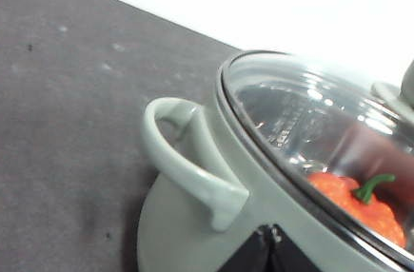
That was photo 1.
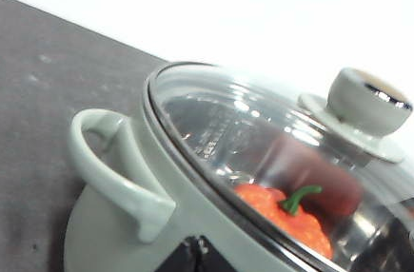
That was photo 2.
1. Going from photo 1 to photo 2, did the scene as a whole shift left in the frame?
yes
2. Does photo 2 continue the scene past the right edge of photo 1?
yes
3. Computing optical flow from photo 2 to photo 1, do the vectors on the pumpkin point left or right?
right
